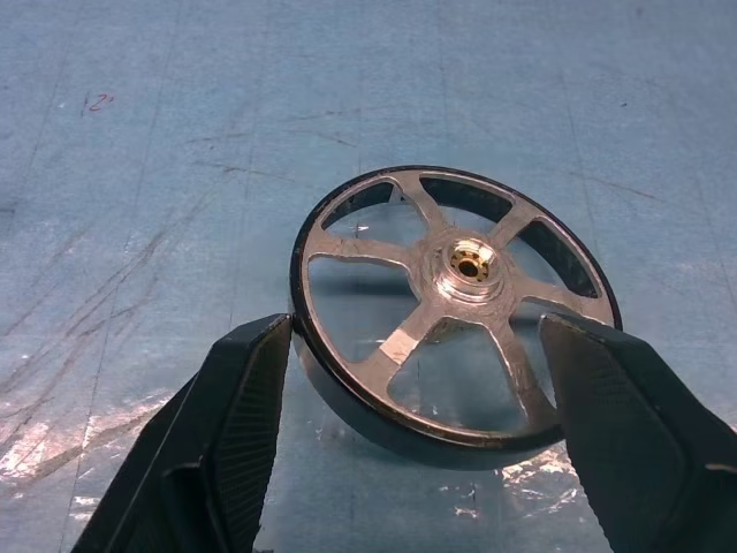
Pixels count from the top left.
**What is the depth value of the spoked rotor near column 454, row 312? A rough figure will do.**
4 in

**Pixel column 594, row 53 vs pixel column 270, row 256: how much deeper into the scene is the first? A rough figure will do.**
2 in

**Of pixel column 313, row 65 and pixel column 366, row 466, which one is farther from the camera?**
pixel column 313, row 65

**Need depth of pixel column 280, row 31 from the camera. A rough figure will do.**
8 in

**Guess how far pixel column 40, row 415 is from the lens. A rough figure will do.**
5 in

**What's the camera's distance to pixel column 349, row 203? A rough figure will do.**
5 in

